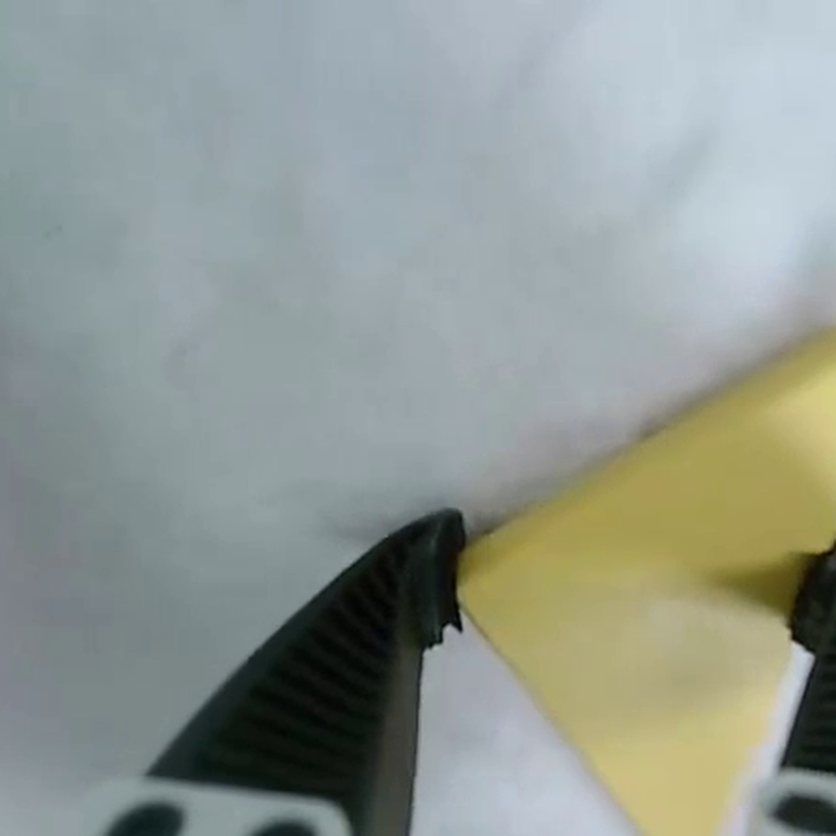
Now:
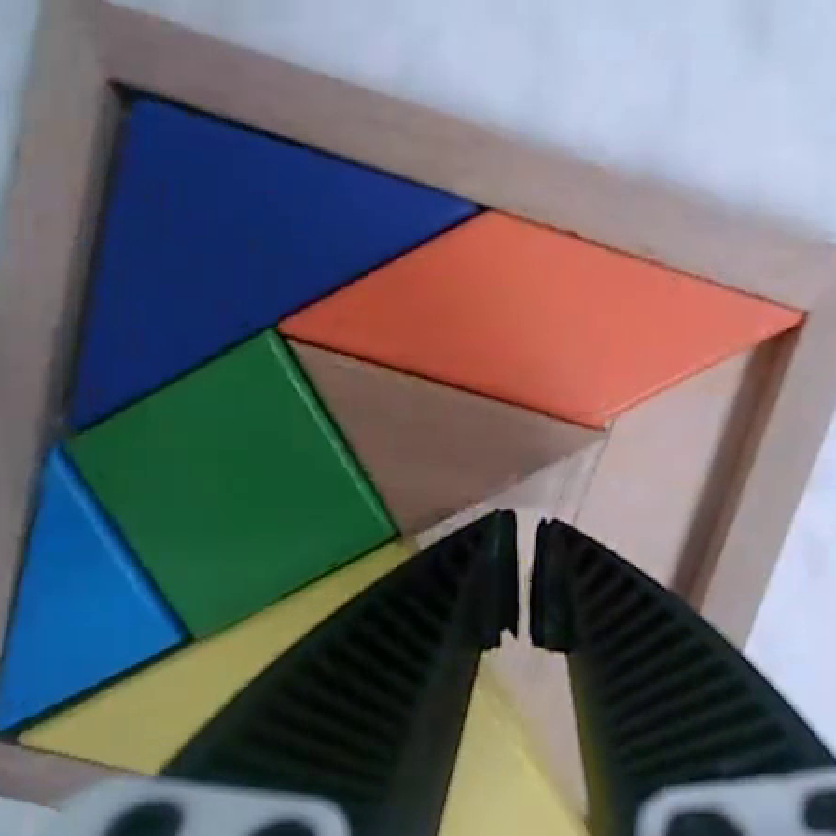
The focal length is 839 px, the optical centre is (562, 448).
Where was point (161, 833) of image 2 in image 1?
on the gripper
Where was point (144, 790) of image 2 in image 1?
on the gripper
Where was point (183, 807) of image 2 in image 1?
on the gripper
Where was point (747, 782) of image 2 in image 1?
on the gripper
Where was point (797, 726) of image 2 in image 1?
on the gripper
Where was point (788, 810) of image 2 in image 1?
on the gripper
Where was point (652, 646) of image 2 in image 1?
on the gripper
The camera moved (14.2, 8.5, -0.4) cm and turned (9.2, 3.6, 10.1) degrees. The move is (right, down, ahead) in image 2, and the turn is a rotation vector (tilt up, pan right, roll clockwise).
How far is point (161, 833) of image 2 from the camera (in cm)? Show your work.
Same point in image 1: it moves with the camera, so can't triangulate
Depth ≈ 7.2 cm
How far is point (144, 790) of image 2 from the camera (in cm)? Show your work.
Same point in image 1: it moves with the camera, so can't triangulate
Depth ≈ 7.6 cm
